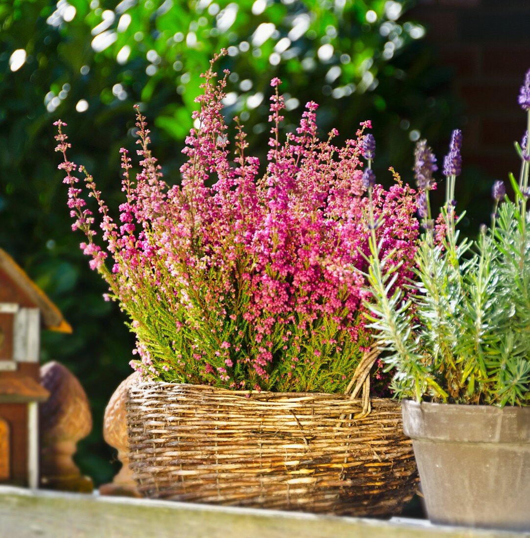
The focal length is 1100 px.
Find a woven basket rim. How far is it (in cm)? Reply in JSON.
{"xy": [247, 392], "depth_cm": 115.2}
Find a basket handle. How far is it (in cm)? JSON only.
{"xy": [362, 381], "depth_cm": 114.3}
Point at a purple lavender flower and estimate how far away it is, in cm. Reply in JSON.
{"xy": [424, 165], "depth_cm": 104.3}
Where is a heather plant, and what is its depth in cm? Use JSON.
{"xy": [247, 251], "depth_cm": 115.6}
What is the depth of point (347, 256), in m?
1.138
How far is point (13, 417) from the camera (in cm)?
104.0
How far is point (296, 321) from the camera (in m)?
1.167
